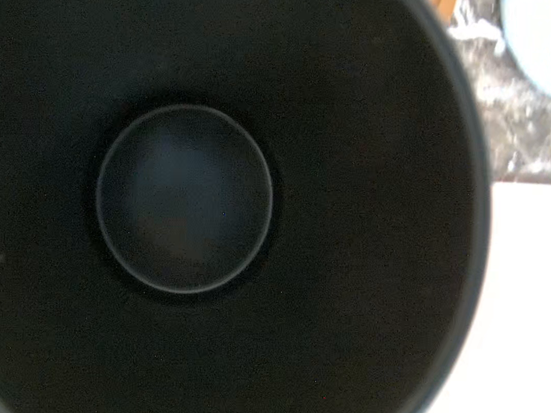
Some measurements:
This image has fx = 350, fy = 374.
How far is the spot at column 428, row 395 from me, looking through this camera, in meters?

0.055 meters

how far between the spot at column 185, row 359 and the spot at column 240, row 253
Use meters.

0.049 meters

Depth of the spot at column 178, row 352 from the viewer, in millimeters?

89 millimeters

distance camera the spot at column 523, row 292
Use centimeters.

26.2 centimeters

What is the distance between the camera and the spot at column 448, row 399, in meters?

0.244 meters

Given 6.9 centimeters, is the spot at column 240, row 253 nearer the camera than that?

no

